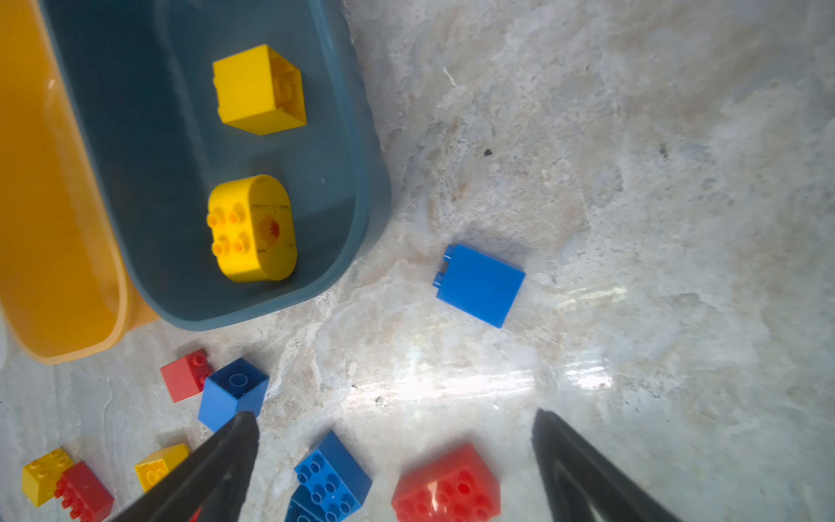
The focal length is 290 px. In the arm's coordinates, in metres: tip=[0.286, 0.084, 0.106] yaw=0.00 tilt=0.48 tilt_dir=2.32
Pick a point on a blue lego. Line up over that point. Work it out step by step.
Blue lego: pixel (479, 283)
Spot straight below the gripper: (443, 327)
Offset right in the picture ≈ 0.022 m
Offset up in the picture ≈ 0.030 m
Picture right, in the arm's axes = (cos(yaw), sin(yaw)) = (cos(0.00), sin(0.00)) = (1.000, 0.000)
Picture up, in the arm's axes = (-sin(yaw), cos(yaw)) = (0.000, 1.000)
Move = offset right × picture right + offset up × picture up = 0.022 × (1.000, 0.000) + 0.030 × (0.000, 1.000) = (0.022, 0.030) m
Target = tip + move = (0.286, 0.084) + (0.022, 0.030) = (0.308, 0.114) m
Distance to move = √(0.022² + 0.030²) = 0.037 m
Lined up before moving (within 0.02 m)? 0.037 ≥ 0.02, so no
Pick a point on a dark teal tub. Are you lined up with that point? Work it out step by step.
Dark teal tub: pixel (137, 53)
Spot straight below the gripper: (443, 327)
Offset right in the picture ≈ -0.206 m
Offset up in the picture ≈ 0.169 m
Picture right, in the arm's axes = (cos(yaw), sin(yaw)) = (cos(0.00), sin(0.00)) = (1.000, 0.000)
Picture up, in the arm's axes = (-sin(yaw), cos(yaw)) = (0.000, 1.000)
Move = offset right × picture right + offset up × picture up = -0.206 × (1.000, 0.000) + 0.169 × (0.000, 1.000) = (-0.206, 0.169) m
Target = tip + move = (0.286, 0.084) + (-0.206, 0.169) = (0.080, 0.253) m
Distance to move = √((-0.206)² + 0.169²) = 0.266 m
Lined up (within 0.02 m)? 0.266 ≥ 0.02, so no
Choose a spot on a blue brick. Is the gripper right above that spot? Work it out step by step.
Blue brick: pixel (332, 475)
Spot straight below the gripper: (443, 327)
Offset right in the picture ≈ -0.074 m
Offset up in the picture ≈ -0.104 m
Picture right, in the arm's axes = (cos(yaw), sin(yaw)) = (cos(0.00), sin(0.00)) = (1.000, 0.000)
Picture up, in the arm's axes = (-sin(yaw), cos(yaw)) = (0.000, 1.000)
Move = offset right × picture right + offset up × picture up = -0.074 × (1.000, 0.000) + (-0.104) × (0.000, 1.000) = (-0.074, -0.104) m
Target = tip + move = (0.286, 0.084) + (-0.074, -0.104) = (0.212, -0.020) m
Distance to move = √((-0.074)² + (-0.104)²) = 0.128 m
Lined up (within 0.02 m)? 0.128 ≥ 0.02, so no
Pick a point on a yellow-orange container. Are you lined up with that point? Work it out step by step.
Yellow-orange container: pixel (71, 299)
Spot straight below the gripper: (443, 327)
Offset right in the picture ≈ -0.328 m
Offset up in the picture ≈ -0.002 m
Picture right, in the arm's axes = (cos(yaw), sin(yaw)) = (cos(0.00), sin(0.00)) = (1.000, 0.000)
Picture up, in the arm's axes = (-sin(yaw), cos(yaw)) = (0.000, 1.000)
Move = offset right × picture right + offset up × picture up = -0.328 × (1.000, 0.000) + (-0.002) × (0.000, 1.000) = (-0.328, -0.002) m
Target = tip + move = (0.286, 0.084) + (-0.328, -0.002) = (-0.042, 0.082) m
Distance to move = √((-0.328)² + (-0.002)²) = 0.328 m
Lined up (within 0.02 m)? 0.328 ≥ 0.02, so no
